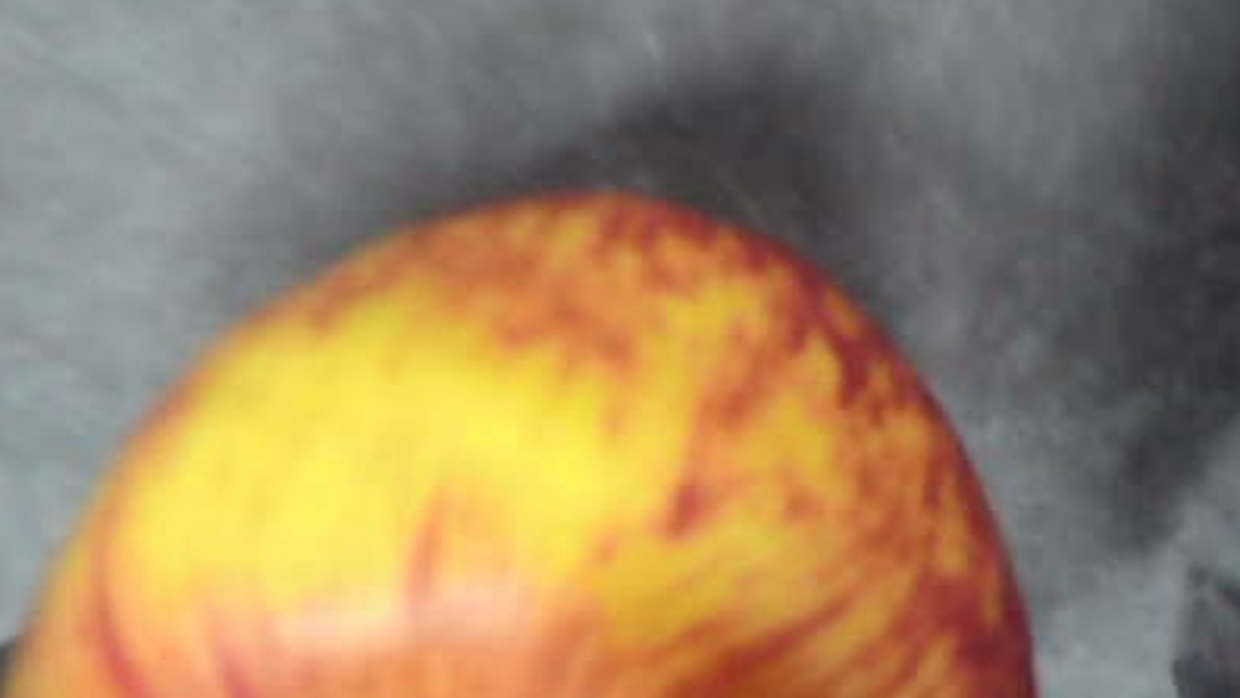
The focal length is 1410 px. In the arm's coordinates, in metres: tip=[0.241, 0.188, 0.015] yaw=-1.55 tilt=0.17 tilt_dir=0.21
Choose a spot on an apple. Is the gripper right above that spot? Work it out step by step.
Apple: pixel (511, 621)
Spot straight below the gripper: (690, 603)
Error right in the image ≈ -0.009 m
Error up in the image ≈ 0.022 m
Image right, in the arm's axes = (cos(yaw), sin(yaw)) = (cos(-1.55), sin(-1.55)) = (0.021, -1.000)
Image up, in the arm's axes = (-sin(yaw), cos(yaw)) = (1.000, 0.021)
Move = error right × image right + error up × image up = -0.009 × (0.021, -1.000) + 0.022 × (1.000, 0.021) = (0.022, 0.009) m
New position = tip + move = (0.241, 0.188) + (0.022, 0.009) = (0.263, 0.197) m
Distance to move = √(0.022² + 0.009²) = 0.024 m
Lined up (within 0.02 m)? 0.024 ≥ 0.02, so no
